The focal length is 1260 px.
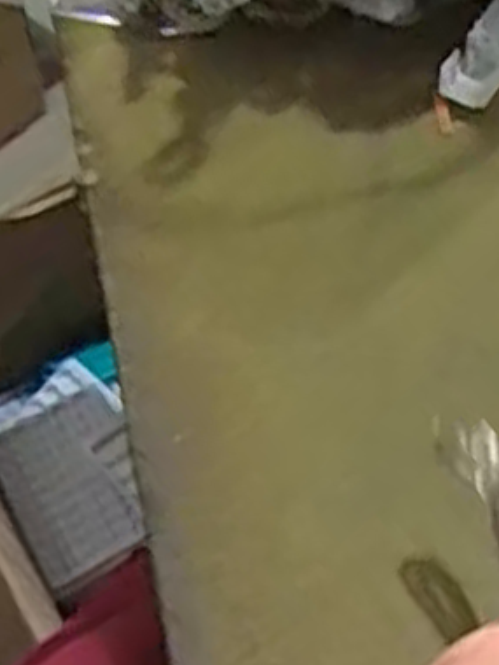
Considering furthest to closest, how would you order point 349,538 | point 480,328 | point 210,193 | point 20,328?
point 20,328 → point 210,193 → point 480,328 → point 349,538

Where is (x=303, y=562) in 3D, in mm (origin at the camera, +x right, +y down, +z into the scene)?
(14, 59, 333)

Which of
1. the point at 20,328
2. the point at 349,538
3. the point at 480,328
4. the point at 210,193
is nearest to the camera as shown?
the point at 349,538

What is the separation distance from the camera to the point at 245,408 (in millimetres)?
361

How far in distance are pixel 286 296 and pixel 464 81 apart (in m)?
0.10

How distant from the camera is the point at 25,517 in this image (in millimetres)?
995

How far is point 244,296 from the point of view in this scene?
38.7 cm

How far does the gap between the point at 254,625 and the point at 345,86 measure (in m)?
0.19

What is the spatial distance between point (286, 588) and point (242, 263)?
0.11 meters

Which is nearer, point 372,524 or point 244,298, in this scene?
point 372,524

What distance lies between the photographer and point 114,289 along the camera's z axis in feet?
1.28

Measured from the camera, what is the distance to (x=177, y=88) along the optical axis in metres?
0.43

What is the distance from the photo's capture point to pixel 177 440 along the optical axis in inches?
14.06

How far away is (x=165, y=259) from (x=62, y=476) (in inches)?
23.57

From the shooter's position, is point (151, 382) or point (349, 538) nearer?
point (349, 538)

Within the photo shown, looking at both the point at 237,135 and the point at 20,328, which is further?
the point at 20,328

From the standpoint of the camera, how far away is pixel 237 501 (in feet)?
1.13

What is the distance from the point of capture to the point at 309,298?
382 mm

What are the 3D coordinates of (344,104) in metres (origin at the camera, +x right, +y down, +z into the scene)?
(0.032, -0.078, 0.425)

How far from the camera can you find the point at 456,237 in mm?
390

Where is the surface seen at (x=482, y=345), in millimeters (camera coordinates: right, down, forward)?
(68, 4, 365)

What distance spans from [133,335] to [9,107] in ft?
3.29

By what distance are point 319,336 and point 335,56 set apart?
0.378 feet
